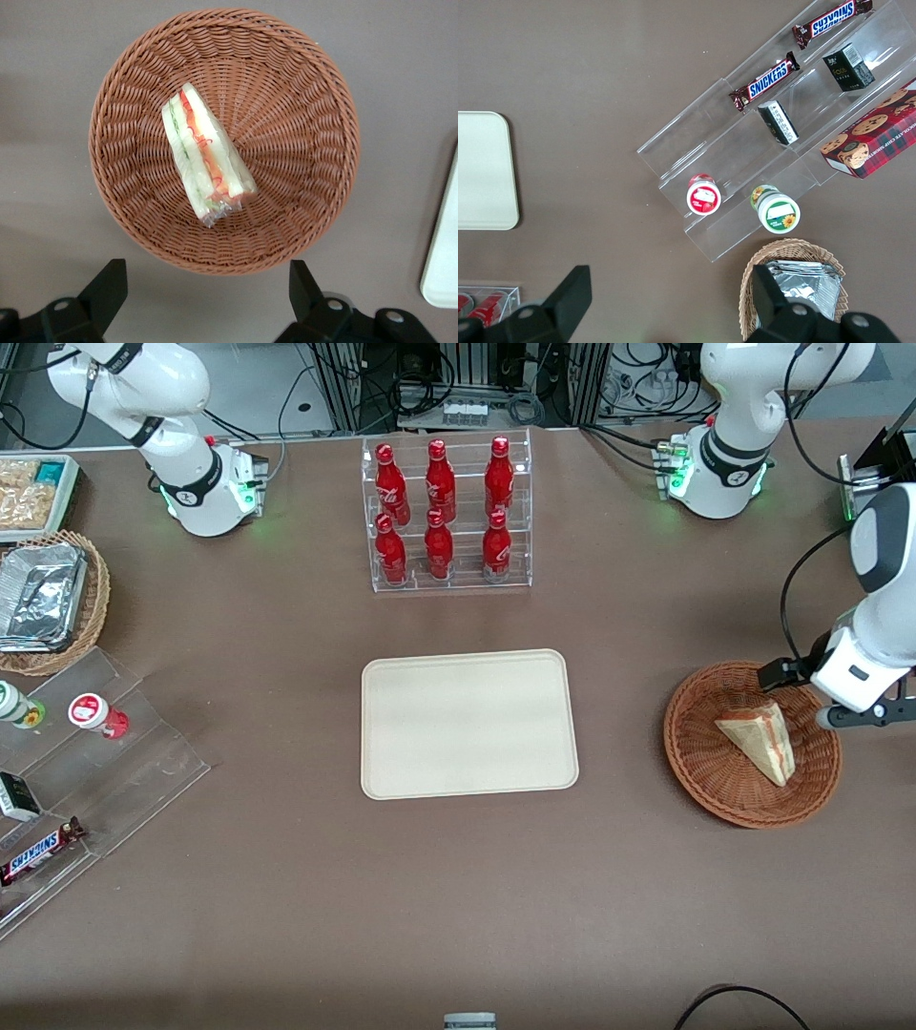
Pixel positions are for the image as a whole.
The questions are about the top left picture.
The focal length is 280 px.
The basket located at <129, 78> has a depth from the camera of 11.5in.
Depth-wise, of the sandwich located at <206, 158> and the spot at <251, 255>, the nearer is the sandwich located at <206, 158>.
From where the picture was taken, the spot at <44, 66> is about 13.0in away.
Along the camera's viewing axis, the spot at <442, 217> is 14.4in out.
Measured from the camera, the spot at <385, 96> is 13.1in away.
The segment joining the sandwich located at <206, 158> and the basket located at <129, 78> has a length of 5.1in.
